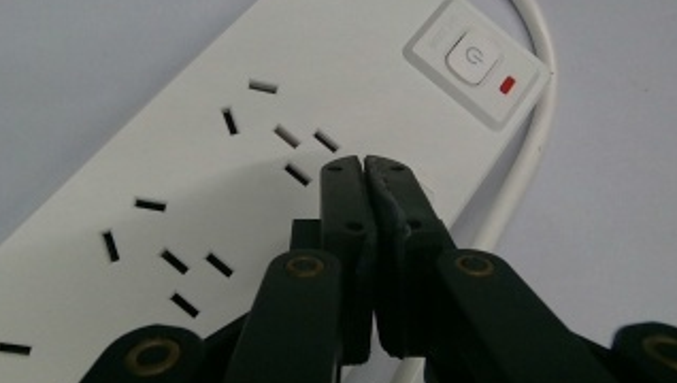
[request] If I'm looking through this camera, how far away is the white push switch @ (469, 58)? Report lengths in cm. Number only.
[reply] 14.0
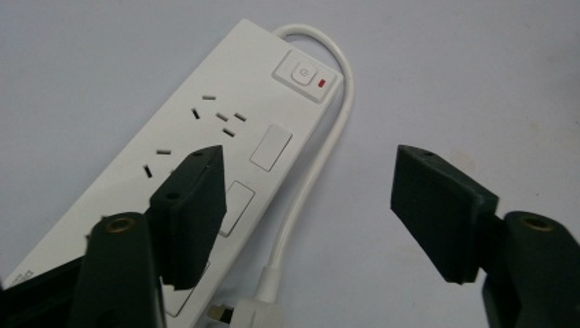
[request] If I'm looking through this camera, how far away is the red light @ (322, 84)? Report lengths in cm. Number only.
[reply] 19.9
